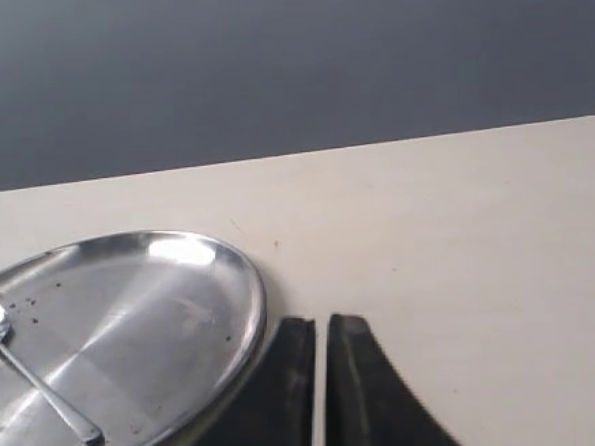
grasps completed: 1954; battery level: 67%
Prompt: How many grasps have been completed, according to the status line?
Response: 1954 grasps

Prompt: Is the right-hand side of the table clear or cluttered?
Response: Clear

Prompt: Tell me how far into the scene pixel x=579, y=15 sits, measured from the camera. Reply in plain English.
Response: Looks like 861 millimeters.

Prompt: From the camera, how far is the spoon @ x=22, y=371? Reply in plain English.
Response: Around 446 millimeters.

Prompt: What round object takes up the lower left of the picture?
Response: A metal plate

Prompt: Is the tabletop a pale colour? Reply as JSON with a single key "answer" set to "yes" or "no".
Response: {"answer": "yes"}

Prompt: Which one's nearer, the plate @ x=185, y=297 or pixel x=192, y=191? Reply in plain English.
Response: The plate @ x=185, y=297, by the look of it.

